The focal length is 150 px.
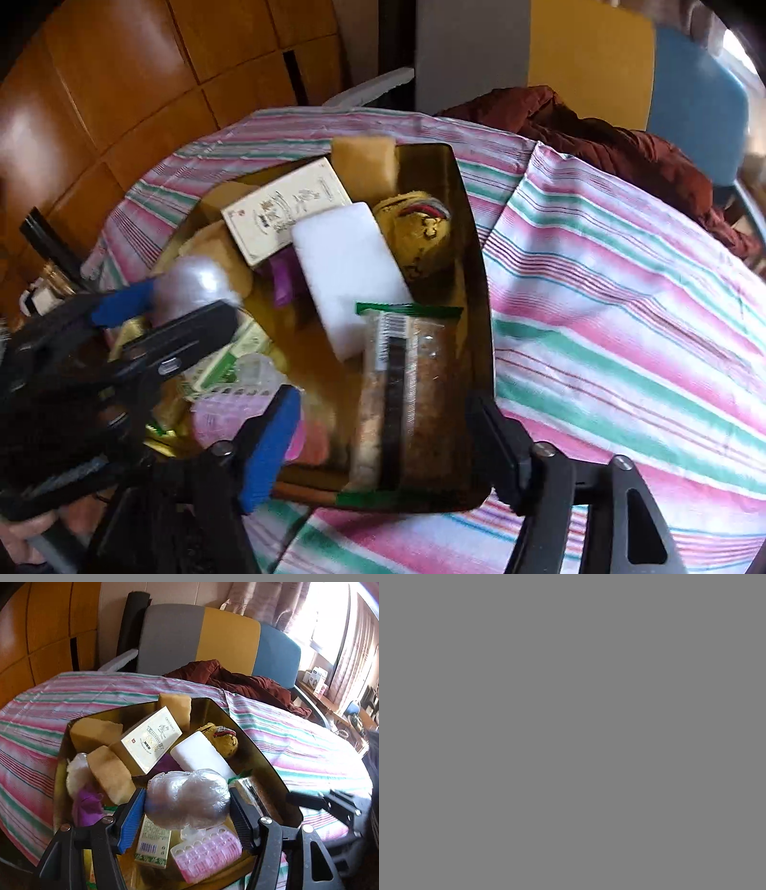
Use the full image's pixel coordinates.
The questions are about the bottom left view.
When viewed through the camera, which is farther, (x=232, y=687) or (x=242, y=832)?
(x=232, y=687)

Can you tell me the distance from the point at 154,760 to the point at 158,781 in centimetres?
8.8

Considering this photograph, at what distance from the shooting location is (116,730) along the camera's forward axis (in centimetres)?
20.8

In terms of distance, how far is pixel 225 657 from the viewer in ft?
2.87

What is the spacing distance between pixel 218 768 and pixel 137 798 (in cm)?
12.8

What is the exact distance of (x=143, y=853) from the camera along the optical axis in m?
0.11

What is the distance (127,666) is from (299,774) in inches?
42.94

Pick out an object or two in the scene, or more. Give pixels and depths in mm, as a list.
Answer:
- gold tray (252,743): 224 mm
- cream box (152,738): 194 mm

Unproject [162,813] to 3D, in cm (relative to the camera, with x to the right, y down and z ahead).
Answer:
(-1.8, 5.1, 9.2)

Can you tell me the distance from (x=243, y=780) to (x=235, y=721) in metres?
0.22

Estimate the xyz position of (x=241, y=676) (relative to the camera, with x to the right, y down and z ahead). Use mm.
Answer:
(220, -257, 596)

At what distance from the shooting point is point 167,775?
0.358ft

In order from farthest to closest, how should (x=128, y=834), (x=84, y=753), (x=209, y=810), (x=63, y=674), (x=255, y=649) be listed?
(x=255, y=649) → (x=63, y=674) → (x=84, y=753) → (x=209, y=810) → (x=128, y=834)

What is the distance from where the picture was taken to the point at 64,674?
479 millimetres

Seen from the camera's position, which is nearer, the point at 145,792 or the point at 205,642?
the point at 145,792

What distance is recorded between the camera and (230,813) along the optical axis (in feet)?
0.33

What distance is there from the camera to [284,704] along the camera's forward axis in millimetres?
542

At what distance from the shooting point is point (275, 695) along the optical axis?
0.58 metres
